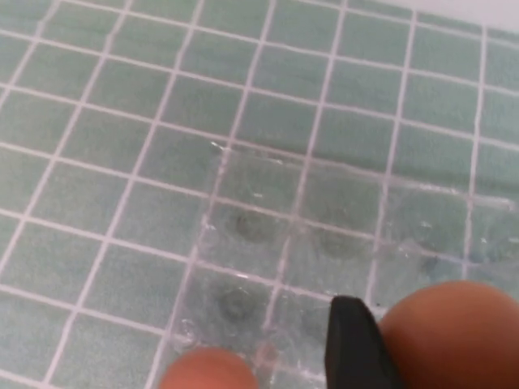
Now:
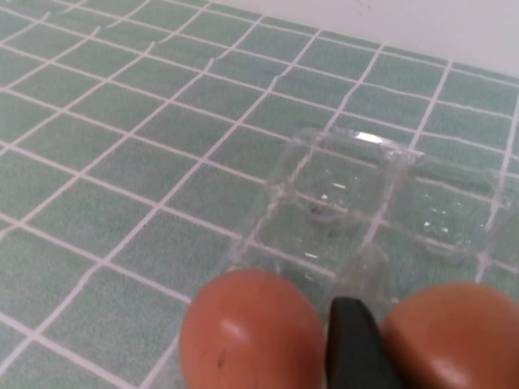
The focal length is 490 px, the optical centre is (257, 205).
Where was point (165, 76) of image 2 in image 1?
[67, 68]
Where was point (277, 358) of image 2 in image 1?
out of view
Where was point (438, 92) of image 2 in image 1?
[336, 45]
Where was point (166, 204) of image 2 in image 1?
[113, 236]
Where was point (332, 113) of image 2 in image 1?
[241, 91]
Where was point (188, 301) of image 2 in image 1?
[156, 332]
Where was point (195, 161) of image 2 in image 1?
[127, 180]
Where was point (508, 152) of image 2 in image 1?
[398, 117]
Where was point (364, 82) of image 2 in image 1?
[266, 41]
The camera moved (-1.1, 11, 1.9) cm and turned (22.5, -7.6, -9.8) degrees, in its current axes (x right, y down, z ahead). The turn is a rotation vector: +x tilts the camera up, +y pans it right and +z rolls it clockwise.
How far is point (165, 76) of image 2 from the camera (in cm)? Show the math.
Match in image 1: (67, 68)
Lens distortion: small
With the camera's turn undone = (67, 68) rotated by (-22.5, 7.6, 9.8) degrees = (153, 242)
Shift in y = 242 - 76 = 166 px
Pixels from centre = 242 - 205 = 37 px
Depth = (focal length · move down - pixels from centre · move ahead) / shift = (490 · 11 - 37 · 1.9) / 166 = (5390 - 70.3) / 166 = 5319.7 / 166 = 32.0 cm
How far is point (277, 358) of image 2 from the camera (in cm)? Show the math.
Match in image 1: out of view, so can't triangulate
Depth by eye ≈ 12.1 cm
